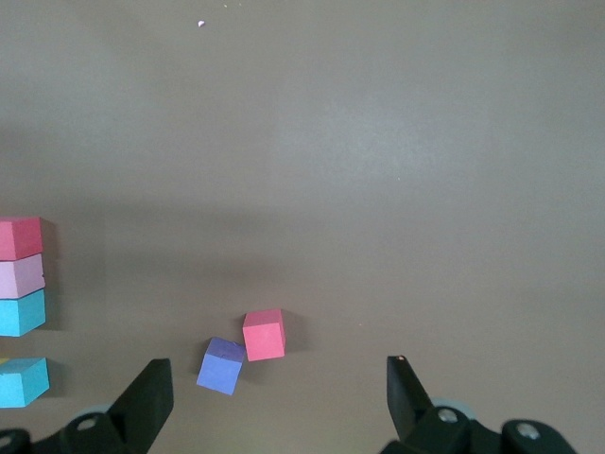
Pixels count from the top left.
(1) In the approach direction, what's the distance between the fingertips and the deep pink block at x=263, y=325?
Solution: Around 15.7 in forward.
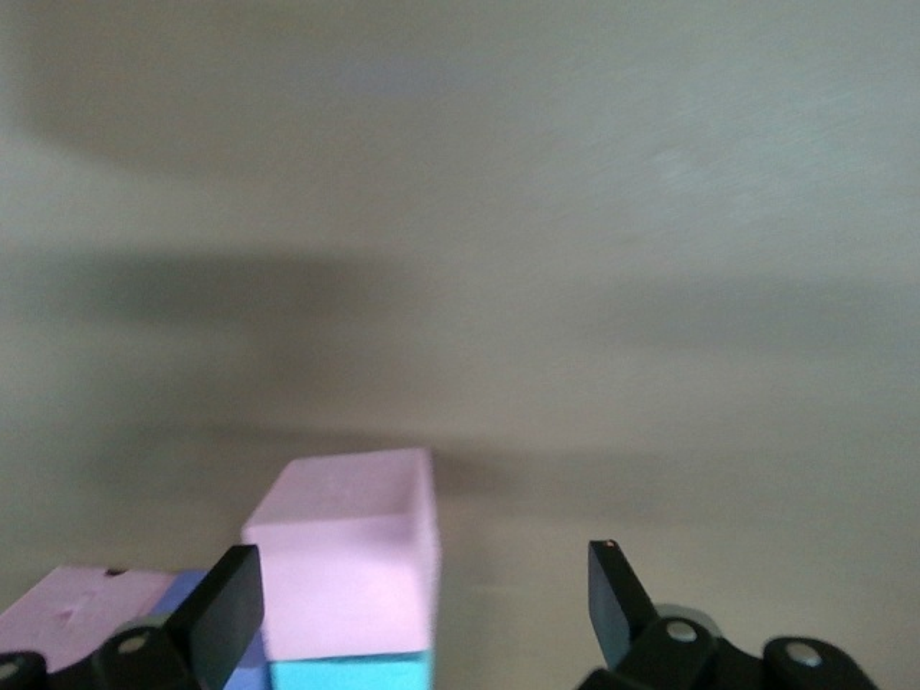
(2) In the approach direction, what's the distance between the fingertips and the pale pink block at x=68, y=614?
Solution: Around 2.9 in forward.
